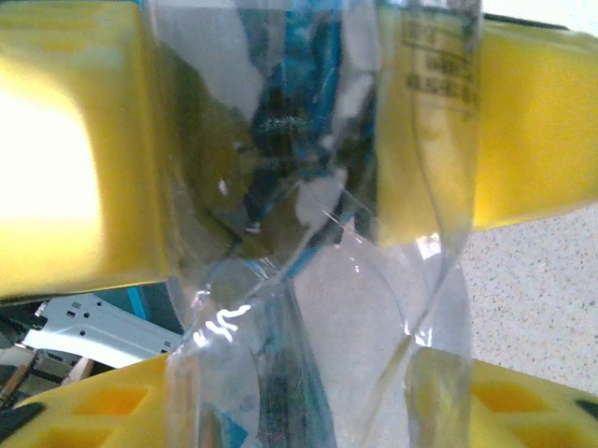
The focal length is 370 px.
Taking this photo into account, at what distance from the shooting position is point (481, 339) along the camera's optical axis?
1.195 feet

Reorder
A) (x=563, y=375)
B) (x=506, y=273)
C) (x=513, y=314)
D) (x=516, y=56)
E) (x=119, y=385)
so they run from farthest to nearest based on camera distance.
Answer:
(x=506, y=273)
(x=513, y=314)
(x=563, y=375)
(x=119, y=385)
(x=516, y=56)

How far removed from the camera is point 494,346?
350 mm

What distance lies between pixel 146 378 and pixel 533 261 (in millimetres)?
398

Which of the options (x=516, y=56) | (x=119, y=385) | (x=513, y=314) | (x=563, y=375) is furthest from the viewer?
(x=513, y=314)

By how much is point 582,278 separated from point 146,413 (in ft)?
1.25

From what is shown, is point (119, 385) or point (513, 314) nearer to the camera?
point (119, 385)

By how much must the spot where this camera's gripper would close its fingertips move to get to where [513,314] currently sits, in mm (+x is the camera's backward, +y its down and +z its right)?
(-260, 50, 206)

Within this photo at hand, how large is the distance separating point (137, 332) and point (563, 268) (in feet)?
1.48

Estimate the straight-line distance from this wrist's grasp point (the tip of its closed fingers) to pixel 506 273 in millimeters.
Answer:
361

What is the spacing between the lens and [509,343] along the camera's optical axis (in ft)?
1.12

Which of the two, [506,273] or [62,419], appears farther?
[506,273]

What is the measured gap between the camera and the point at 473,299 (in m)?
0.39

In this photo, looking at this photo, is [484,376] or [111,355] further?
[111,355]

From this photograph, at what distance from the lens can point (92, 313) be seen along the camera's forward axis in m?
0.40

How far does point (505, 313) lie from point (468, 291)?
0.156ft

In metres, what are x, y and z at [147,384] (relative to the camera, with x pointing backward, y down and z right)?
(-0.070, 0.030, -0.029)

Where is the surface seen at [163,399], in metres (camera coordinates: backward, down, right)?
(-0.067, 0.032, -0.025)

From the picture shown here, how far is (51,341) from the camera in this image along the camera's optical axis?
1.219 feet

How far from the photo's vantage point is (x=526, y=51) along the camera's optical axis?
4.9 centimetres

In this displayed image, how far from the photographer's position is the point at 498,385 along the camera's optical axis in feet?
0.23

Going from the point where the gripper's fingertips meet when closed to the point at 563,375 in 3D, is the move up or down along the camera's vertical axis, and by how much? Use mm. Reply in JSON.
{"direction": "down", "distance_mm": 86}

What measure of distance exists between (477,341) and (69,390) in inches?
14.99

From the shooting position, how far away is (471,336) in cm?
37.3

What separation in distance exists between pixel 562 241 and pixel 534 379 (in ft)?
1.17

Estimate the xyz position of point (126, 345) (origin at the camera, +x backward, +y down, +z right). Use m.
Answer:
(-0.405, 0.132, -0.194)

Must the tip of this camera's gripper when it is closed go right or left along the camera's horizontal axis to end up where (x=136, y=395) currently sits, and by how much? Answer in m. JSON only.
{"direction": "left", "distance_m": 0.032}
